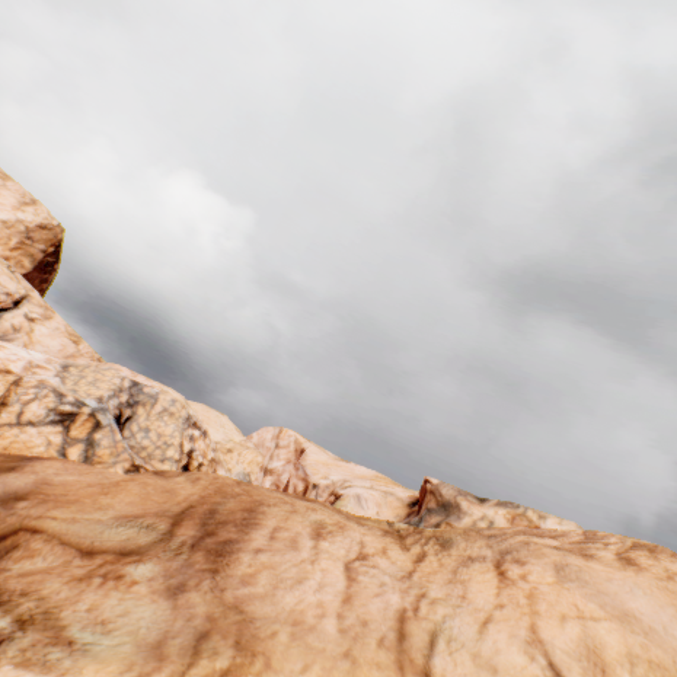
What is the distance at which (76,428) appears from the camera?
1237 inches

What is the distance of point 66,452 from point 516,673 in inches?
1276

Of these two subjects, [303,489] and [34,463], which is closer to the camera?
[34,463]

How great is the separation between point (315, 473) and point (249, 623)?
42.2 m

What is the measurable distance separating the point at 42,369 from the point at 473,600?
34647 mm

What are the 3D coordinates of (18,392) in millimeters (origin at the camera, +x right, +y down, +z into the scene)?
(-19657, 3442, 30711)

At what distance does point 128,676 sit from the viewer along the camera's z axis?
288 centimetres

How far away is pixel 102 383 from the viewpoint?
3483cm

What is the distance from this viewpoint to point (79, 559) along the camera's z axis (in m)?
5.00

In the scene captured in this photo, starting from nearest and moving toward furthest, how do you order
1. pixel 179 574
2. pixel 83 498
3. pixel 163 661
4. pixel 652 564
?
pixel 163 661 → pixel 179 574 → pixel 83 498 → pixel 652 564

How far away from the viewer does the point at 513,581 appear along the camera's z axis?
6201mm

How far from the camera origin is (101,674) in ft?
9.34

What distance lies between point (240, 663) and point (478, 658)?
2776 mm

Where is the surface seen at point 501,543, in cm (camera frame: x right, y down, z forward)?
(286, 358, 782)

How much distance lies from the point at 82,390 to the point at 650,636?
35303 mm

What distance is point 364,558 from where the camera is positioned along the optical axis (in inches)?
247

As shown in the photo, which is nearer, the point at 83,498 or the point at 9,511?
the point at 9,511

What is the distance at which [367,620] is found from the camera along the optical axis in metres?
4.64

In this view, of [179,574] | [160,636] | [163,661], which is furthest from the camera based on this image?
[179,574]

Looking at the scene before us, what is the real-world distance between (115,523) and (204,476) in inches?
75.2

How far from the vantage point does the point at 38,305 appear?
3716 cm

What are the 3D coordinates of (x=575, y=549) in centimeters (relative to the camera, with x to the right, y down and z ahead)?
(409, 363, 761)

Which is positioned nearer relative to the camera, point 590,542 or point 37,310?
point 590,542
